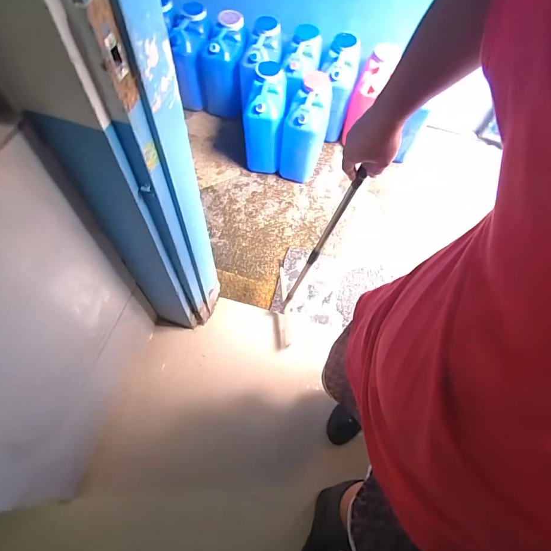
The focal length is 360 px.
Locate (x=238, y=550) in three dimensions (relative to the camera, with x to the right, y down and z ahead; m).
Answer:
(-0.124, 0.910, 1.190)

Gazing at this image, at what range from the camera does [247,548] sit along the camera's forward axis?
3.906 ft

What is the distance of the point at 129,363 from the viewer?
1175 millimetres

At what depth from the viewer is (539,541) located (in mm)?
244

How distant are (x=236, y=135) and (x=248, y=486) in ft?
5.595

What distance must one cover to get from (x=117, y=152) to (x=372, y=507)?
0.725m

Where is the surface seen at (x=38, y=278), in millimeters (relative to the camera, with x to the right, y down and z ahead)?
(-612, 7, 923)

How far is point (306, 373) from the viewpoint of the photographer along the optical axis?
1271 mm

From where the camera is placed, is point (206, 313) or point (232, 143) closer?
point (206, 313)

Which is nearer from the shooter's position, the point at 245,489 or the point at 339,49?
the point at 245,489

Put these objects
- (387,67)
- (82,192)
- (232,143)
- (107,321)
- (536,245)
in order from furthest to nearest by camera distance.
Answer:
(232,143), (387,67), (107,321), (82,192), (536,245)

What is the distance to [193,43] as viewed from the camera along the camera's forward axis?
1.749m

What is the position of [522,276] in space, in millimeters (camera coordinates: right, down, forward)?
(154, 1, 222)

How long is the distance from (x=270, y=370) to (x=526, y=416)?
110.7 cm

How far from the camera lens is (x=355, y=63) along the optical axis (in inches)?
70.66

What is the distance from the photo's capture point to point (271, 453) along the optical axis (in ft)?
4.189

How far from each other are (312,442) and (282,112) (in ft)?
4.422

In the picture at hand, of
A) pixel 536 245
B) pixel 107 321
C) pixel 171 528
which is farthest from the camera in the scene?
pixel 171 528

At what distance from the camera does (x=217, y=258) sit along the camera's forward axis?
1663mm

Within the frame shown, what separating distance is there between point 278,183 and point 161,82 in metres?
1.320

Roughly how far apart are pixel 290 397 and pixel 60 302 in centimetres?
79.7

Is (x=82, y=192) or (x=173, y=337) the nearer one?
(x=82, y=192)

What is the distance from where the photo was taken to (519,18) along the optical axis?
244mm
